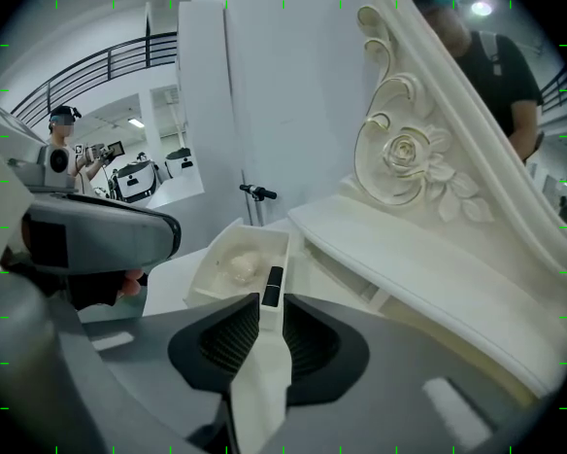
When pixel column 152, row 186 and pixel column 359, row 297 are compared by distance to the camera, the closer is pixel column 359, row 297.
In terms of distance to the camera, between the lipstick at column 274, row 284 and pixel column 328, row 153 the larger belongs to pixel column 328, row 153.
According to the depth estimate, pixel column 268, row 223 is 72.7 centimetres from the camera.
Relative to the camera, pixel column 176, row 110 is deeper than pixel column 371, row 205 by 246.3 centimetres.
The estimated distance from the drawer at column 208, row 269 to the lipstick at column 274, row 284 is 9.4 centimetres.
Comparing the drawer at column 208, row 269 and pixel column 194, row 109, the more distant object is pixel column 194, row 109.
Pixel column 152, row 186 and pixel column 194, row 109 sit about 175.8 centimetres from each other.
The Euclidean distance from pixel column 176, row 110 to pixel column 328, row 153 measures 477.7 centimetres.
